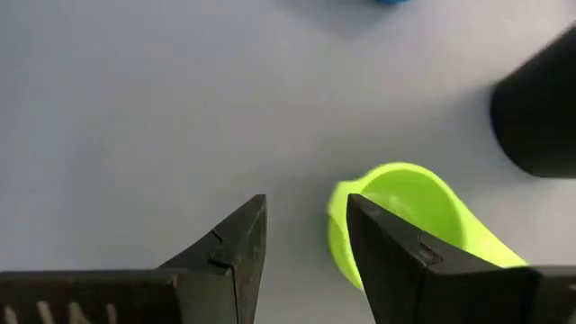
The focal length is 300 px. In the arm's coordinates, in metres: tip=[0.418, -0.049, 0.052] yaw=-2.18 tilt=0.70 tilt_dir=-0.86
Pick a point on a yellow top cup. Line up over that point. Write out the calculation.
Yellow top cup: pixel (399, 184)
Where the gripper would land: (286, 225)
Gap right in the picture ~ 0.057 m
Gap up in the picture ~ 0.020 m
Picture right, in the arm's axes = (cos(yaw), sin(yaw)) = (cos(-2.18), sin(-2.18)) = (-0.572, -0.820)
Picture up, in the arm's axes = (-sin(yaw), cos(yaw)) = (0.820, -0.572)
Move = gap right * picture right + gap up * picture up = 0.057 * (-0.572, -0.820) + 0.020 * (0.820, -0.572) = (-0.016, -0.058) m
Target = tip + move = (0.418, -0.049) + (-0.016, -0.058) = (0.402, -0.107) m
Length of the move = sqrt((-0.016)**2 + (-0.058)**2) = 0.060 m
Lined up already (within 0.02 m)? 0.060 >= 0.02, so no
